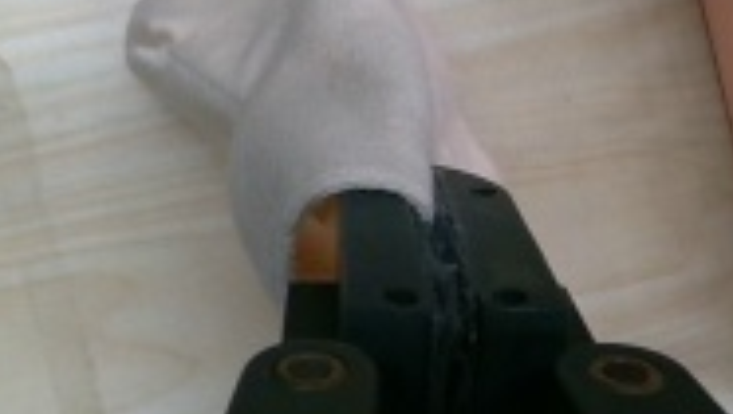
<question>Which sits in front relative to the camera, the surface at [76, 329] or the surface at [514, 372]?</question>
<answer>The surface at [514, 372].</answer>
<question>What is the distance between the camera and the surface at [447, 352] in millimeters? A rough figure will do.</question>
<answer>About 85 millimeters from the camera.</answer>
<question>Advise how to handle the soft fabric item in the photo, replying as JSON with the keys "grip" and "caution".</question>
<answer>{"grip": "pinch a fold of the fabric firmly", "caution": "lift it clear of the surface so it does not drag or snag"}</answer>
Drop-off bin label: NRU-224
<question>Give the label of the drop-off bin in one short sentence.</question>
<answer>The drop-off bin is labelled NRU-224.</answer>
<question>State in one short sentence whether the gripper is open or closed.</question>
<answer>The gripper is closed on the fabric.</answer>
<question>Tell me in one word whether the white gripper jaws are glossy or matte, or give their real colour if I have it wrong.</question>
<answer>Black</answer>
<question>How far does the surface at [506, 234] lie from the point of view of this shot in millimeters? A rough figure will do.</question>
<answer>Approximately 98 millimeters.</answer>
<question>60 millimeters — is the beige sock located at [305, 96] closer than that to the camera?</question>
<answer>No</answer>
